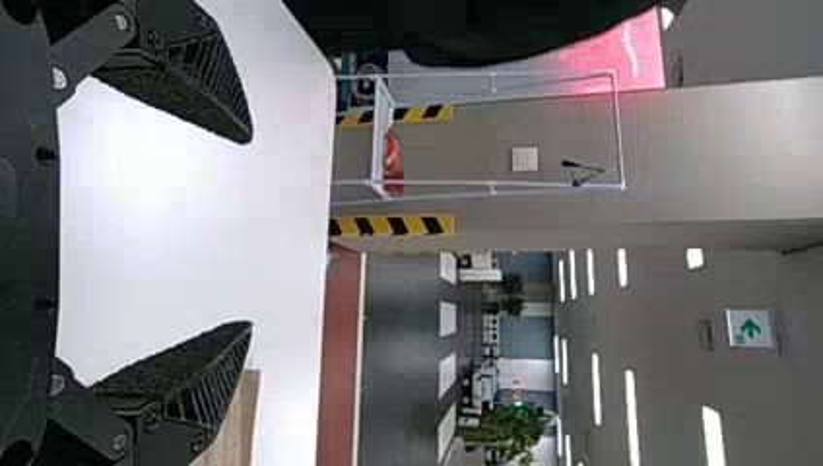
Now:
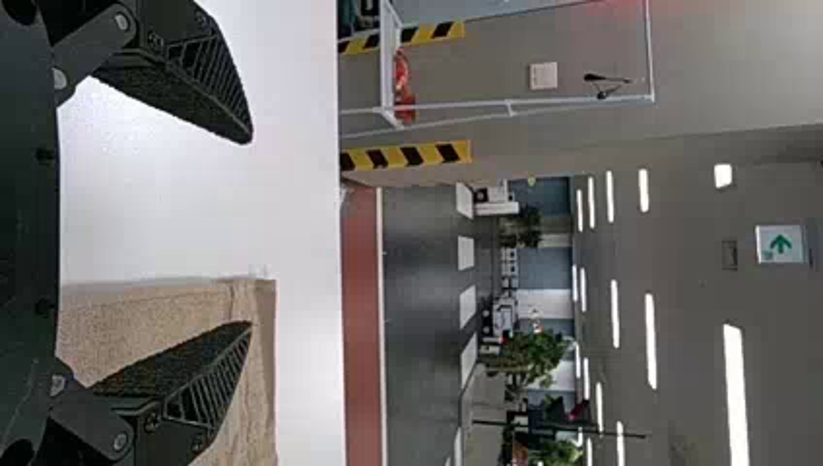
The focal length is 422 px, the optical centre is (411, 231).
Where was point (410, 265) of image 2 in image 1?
[391, 329]
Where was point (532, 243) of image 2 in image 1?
[515, 311]
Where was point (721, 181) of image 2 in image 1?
[693, 263]
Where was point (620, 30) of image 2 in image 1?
[594, 123]
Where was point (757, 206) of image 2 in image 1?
[728, 289]
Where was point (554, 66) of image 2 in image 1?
[534, 151]
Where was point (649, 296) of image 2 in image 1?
[629, 372]
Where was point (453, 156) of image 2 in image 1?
[437, 228]
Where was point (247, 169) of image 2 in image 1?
[243, 267]
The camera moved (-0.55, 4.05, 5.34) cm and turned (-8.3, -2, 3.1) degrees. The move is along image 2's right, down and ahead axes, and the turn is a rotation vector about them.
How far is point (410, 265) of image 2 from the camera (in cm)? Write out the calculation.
Match in image 1: (391, 329)
Lens distortion: small
With the camera's turn undone = (391, 329) rotated by (8.3, 2, -3.1) degrees = (410, 267)
Parallax in y = 267 − 265 = 2 px, too small to triangulate
Depth by eye ≈ 403.6 cm
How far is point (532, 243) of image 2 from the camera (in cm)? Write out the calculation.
Match in image 1: (515, 311)
Lens distortion: small
With the camera's turn undone = (515, 311) rotated by (8.3, 2, -3.1) degrees = (532, 243)
Parallax in x = 532 − 532 = 0 px, too small to triangulate
Depth by eye ≈ 1261.5 cm
